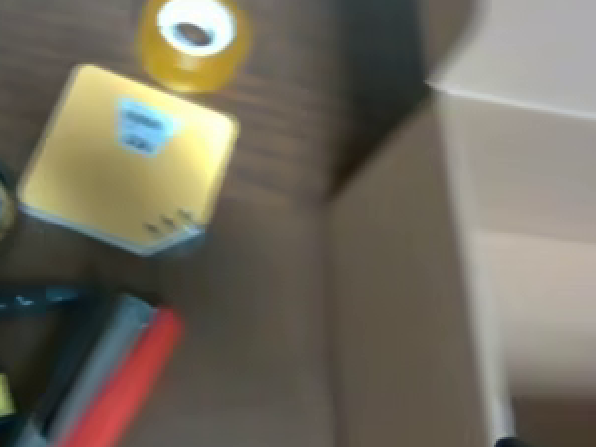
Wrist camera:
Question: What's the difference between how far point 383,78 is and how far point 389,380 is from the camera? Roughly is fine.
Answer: about 5 inches

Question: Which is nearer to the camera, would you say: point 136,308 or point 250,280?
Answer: point 136,308

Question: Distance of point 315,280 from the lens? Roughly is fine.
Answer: about 12 inches

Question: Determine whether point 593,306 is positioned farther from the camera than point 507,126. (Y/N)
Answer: Y

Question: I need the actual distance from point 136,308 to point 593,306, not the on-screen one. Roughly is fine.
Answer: about 10 inches

